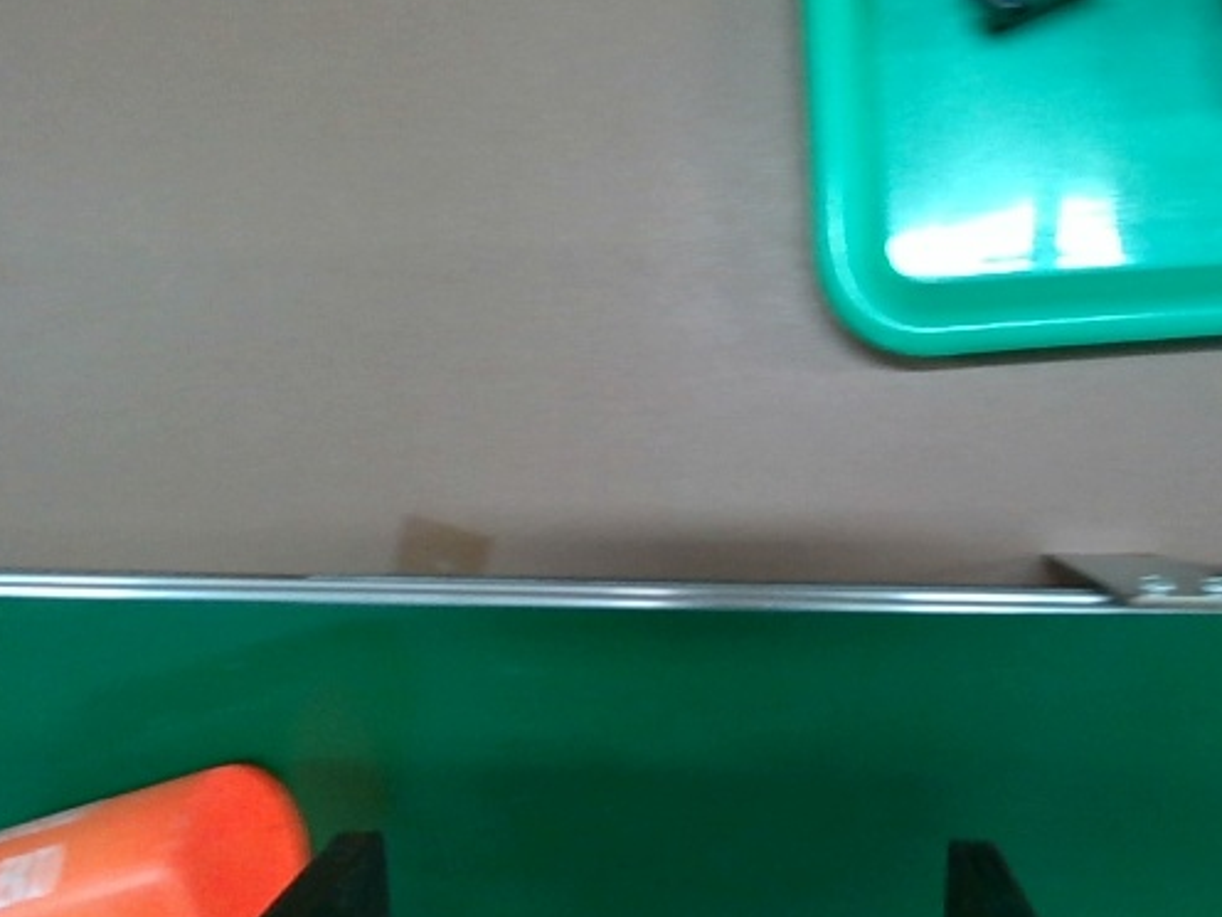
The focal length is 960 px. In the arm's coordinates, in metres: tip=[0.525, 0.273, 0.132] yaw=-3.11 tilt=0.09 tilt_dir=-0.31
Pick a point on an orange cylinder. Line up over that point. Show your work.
Orange cylinder: at (77, 896)
Where the gripper would land: (714, 738)
Error right in the picture ≈ -0.134 m
Error up in the picture ≈ -0.024 m
Picture right, in the arm's axes = (cos(yaw), sin(yaw)) = (cos(-3.11), sin(-3.11)) = (-1.000, -0.032)
Picture up, in the arm's axes = (-sin(yaw), cos(yaw)) = (0.032, -1.000)
Move = error right × picture right + error up × picture up = -0.134 × (-1.000, -0.032) + (-0.024) × (0.032, -1.000) = (0.133, 0.028) m
Goal = tip + move = (0.525, 0.273) + (0.133, 0.028) = (0.658, 0.301) m
Length of the move = √(0.133² + 0.028²) = 0.136 m
Lined up before moving (within 0.02 m)? 0.136 ≥ 0.02, so no
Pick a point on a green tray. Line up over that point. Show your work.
Green tray: at (1063, 181)
Where the gripper would land: (714, 738)
Error right in the picture ≈ 0.098 m
Error up in the picture ≈ 0.145 m
Picture right, in the arm's axes = (cos(yaw), sin(yaw)) = (cos(-3.11), sin(-3.11)) = (-1.000, -0.032)
Picture up, in the arm's axes = (-sin(yaw), cos(yaw)) = (0.032, -1.000)
Move = error right × picture right + error up × picture up = 0.098 × (-1.000, -0.032) + 0.145 × (0.032, -1.000) = (-0.093, -0.148) m
Goal = tip + move = (0.525, 0.273) + (-0.093, -0.148) = (0.432, 0.125) m
Length of the move = √((-0.093)² + (-0.148)²) = 0.175 m
Lined up before moving (within 0.02 m)? 0.175 ≥ 0.02, so no
